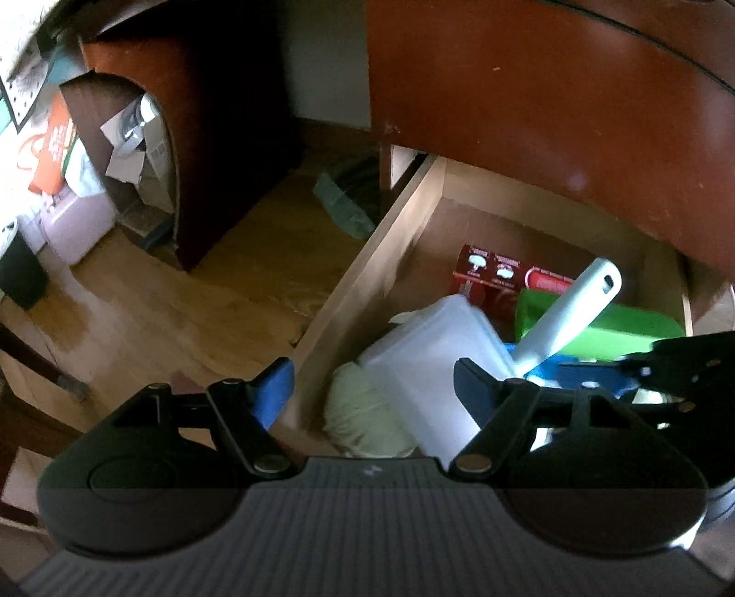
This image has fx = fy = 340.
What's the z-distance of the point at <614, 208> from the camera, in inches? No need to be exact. 8 in or so.
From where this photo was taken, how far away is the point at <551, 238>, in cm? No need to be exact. Roughly 39 cm from the viewpoint.
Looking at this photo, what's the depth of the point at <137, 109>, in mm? It's about 616 mm away.
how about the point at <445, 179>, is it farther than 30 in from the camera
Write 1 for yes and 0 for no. 0
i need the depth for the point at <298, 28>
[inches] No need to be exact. It's about 28 in away.
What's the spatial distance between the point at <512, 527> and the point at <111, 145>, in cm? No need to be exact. That's roughly 115 cm.
